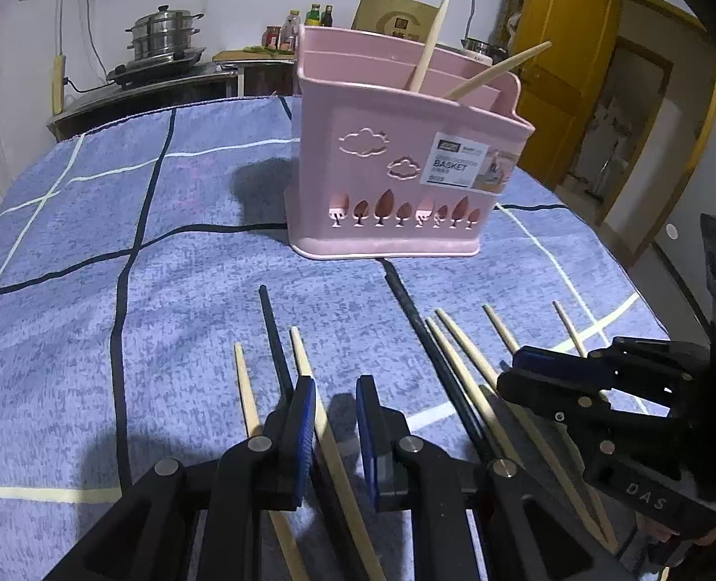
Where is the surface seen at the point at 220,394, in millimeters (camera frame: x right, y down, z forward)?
(-61, 46, 123)

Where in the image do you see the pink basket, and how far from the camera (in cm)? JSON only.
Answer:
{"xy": [392, 166], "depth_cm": 15.9}

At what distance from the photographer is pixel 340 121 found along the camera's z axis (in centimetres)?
13.3

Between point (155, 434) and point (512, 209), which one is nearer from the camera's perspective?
point (155, 434)

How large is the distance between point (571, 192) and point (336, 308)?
11.930ft

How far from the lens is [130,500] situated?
43 mm

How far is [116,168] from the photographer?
0.24 metres

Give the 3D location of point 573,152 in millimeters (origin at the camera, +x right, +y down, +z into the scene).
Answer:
(1435, -927, 1507)

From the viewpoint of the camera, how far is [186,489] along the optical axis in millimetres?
56

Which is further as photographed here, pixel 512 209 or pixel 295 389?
pixel 512 209

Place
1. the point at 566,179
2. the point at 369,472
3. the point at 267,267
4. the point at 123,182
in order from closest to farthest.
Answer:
1. the point at 369,472
2. the point at 267,267
3. the point at 123,182
4. the point at 566,179

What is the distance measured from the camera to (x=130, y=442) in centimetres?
9.5

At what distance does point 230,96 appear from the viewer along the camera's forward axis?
819 mm

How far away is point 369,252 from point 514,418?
0.443 ft

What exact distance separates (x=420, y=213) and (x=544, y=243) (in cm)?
16.2

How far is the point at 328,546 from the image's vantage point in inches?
3.51

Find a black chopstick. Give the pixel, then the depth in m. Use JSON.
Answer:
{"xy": [275, 343], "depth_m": 0.145}

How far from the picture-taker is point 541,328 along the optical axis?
7.40 inches

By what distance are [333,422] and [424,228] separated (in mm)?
137

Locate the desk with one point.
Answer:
(67, 256)
